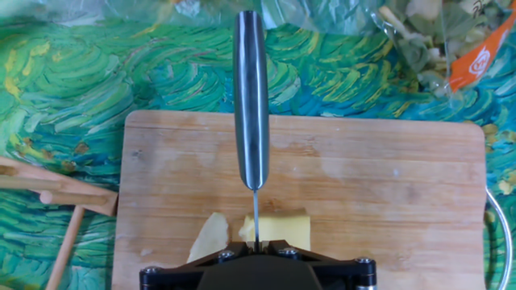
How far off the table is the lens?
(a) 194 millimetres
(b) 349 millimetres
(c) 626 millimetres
b
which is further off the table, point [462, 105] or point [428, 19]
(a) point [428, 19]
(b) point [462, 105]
a
